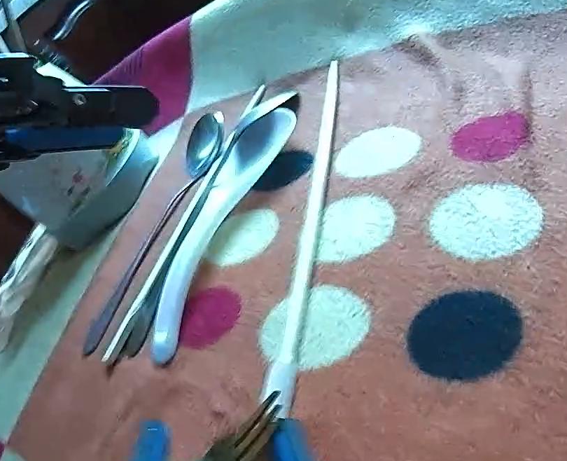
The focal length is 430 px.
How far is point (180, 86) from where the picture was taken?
33.9cm

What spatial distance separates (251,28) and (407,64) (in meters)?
0.132

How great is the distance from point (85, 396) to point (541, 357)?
19.0 centimetres

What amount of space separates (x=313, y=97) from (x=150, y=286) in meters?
0.139

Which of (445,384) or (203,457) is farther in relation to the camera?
(203,457)

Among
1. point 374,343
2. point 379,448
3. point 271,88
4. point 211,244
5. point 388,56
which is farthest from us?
point 271,88

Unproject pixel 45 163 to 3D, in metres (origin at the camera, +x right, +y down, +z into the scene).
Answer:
(-0.150, -0.050, 0.247)

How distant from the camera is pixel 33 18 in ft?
2.616

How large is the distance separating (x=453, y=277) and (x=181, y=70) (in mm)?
292

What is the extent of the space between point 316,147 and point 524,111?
0.100m

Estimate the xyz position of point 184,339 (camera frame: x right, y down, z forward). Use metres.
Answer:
(-0.040, 0.044, 0.169)

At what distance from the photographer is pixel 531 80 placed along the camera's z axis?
0.524 ft

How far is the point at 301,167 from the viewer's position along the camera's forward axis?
204 millimetres

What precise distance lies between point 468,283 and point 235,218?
0.117m

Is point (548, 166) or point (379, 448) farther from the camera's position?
point (548, 166)

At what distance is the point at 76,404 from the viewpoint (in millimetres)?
180

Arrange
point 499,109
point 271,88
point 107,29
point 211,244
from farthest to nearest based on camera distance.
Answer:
1. point 107,29
2. point 271,88
3. point 211,244
4. point 499,109

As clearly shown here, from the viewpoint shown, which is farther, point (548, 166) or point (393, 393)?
point (548, 166)

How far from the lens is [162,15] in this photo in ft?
3.545

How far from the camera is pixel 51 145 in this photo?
19.1cm

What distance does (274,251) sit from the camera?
0.175m

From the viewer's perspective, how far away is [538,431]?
8.3 centimetres

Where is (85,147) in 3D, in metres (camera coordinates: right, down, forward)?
(-0.099, -0.047, 0.204)
